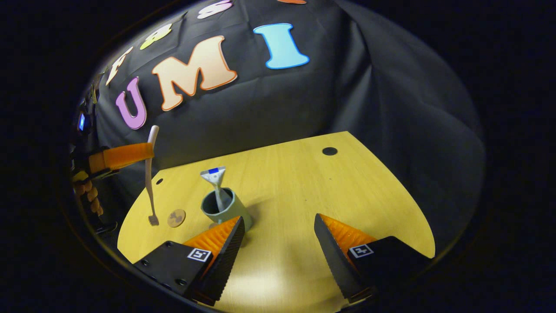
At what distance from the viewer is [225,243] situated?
0.283 ft

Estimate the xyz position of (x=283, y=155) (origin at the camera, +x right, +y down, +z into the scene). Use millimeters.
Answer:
(17, -19, 516)

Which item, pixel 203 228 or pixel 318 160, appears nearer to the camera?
pixel 203 228

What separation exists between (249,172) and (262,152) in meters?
0.139

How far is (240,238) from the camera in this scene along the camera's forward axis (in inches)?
4.59

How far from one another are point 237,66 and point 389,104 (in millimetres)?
702

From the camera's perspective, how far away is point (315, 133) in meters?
0.609

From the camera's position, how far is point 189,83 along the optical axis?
0.411 m

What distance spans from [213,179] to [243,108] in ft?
1.318

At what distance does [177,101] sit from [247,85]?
0.326 meters

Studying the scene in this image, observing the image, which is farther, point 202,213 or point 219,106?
point 219,106

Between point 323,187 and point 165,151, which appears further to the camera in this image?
point 165,151

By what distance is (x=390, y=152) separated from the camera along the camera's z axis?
56.6cm

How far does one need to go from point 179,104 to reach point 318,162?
63.4cm

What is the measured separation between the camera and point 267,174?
438 mm

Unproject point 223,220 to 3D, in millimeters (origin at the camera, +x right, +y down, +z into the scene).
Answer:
(-100, 125, 217)

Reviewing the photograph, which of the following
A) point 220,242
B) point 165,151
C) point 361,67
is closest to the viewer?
point 220,242

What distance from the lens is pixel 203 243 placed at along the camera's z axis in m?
0.079

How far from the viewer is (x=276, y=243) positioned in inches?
9.05

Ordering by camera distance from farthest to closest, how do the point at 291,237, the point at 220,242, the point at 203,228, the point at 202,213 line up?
the point at 202,213
the point at 203,228
the point at 291,237
the point at 220,242

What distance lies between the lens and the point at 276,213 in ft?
0.976

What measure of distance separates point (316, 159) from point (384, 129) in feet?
1.575

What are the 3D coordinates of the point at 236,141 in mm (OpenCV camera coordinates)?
(-194, -95, 607)
